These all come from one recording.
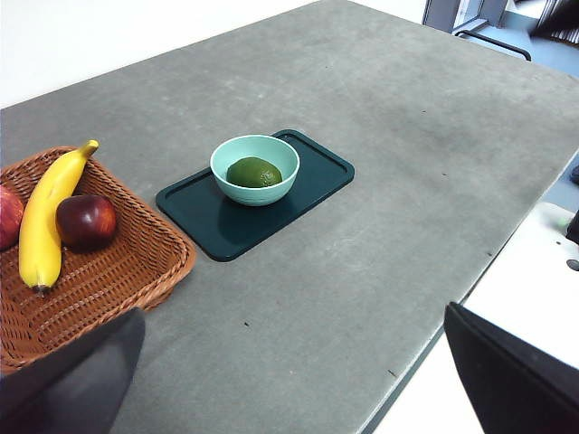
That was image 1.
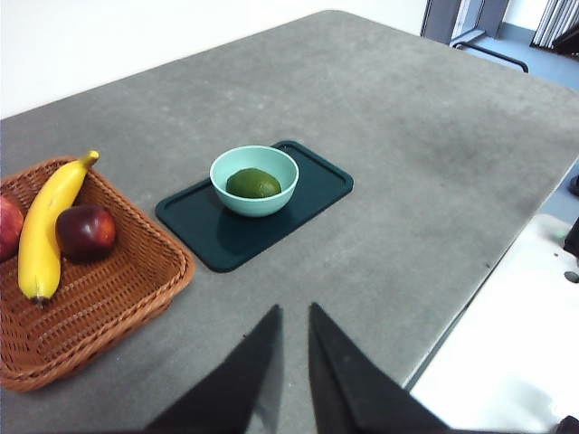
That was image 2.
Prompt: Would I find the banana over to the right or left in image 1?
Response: left

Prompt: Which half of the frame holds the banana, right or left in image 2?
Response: left

